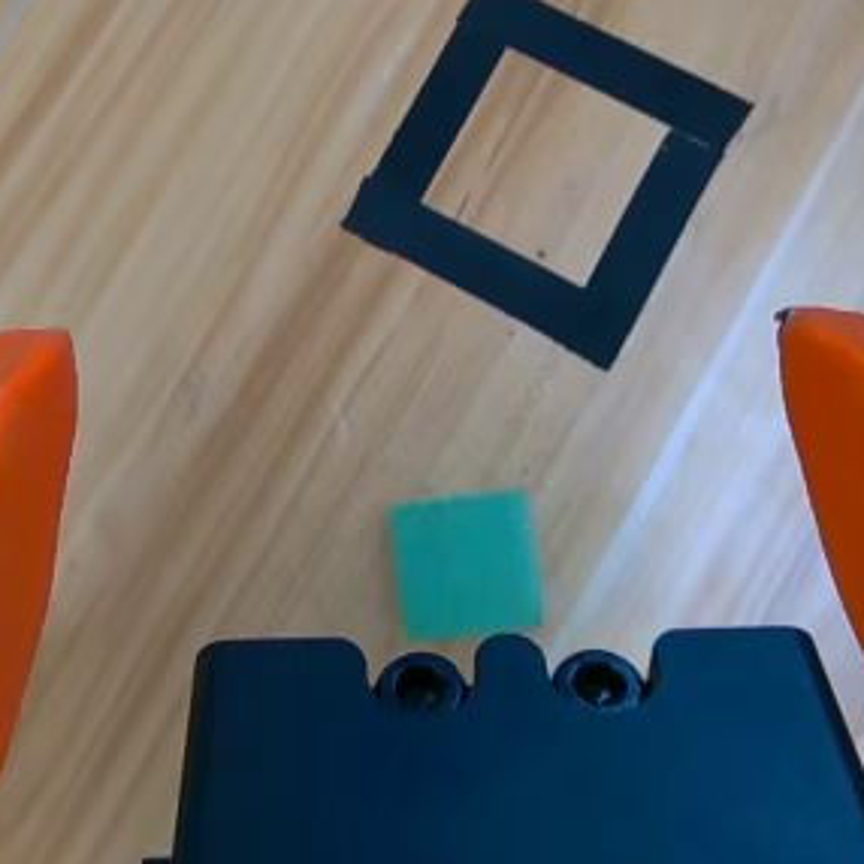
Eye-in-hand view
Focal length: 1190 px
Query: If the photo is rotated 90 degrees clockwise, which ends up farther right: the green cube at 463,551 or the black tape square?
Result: the black tape square
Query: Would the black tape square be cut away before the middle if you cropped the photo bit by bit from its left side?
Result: no
